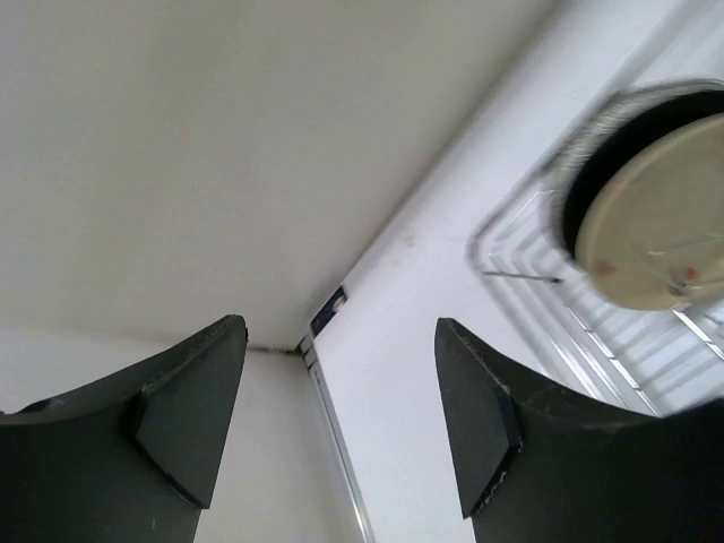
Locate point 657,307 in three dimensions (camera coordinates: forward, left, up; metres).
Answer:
(0.354, -0.245, -0.025)

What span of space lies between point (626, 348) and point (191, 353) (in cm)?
41.3

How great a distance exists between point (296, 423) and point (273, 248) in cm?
29.5

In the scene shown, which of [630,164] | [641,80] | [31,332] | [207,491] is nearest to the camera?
[207,491]

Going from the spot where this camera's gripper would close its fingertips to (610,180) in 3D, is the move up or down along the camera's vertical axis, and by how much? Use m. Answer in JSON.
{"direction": "up", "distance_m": 0.084}

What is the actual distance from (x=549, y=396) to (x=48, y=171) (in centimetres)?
56.0

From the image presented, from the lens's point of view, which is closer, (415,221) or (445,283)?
(445,283)

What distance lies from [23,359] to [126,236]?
0.622ft

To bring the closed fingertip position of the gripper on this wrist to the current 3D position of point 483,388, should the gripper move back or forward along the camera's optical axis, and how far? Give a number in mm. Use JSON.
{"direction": "back", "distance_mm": 58}

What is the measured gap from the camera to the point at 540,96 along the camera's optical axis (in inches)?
21.20

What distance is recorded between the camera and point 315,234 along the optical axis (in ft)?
2.178

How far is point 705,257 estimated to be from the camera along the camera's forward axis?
1.086ft

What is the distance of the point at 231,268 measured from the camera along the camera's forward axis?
667 mm

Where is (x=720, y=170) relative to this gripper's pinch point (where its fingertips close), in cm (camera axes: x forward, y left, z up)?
(13.4, -24.1, 8.5)

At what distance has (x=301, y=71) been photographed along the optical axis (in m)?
0.475

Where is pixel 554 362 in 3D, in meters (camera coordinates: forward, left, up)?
(0.445, -0.203, -0.087)

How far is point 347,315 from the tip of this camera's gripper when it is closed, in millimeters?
569

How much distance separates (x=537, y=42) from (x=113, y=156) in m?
0.510

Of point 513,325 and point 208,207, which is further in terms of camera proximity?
point 208,207

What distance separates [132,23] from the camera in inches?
15.69

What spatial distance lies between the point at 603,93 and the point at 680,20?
8.6 cm

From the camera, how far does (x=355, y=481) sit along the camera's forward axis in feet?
2.011

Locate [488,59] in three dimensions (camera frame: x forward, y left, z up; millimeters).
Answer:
(525, -160, 258)

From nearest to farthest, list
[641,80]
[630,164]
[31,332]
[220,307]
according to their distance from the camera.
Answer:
[630,164] < [641,80] < [31,332] < [220,307]

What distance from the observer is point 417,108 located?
1.803ft

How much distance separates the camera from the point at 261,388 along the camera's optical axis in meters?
0.733

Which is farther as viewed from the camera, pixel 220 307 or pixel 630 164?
pixel 220 307
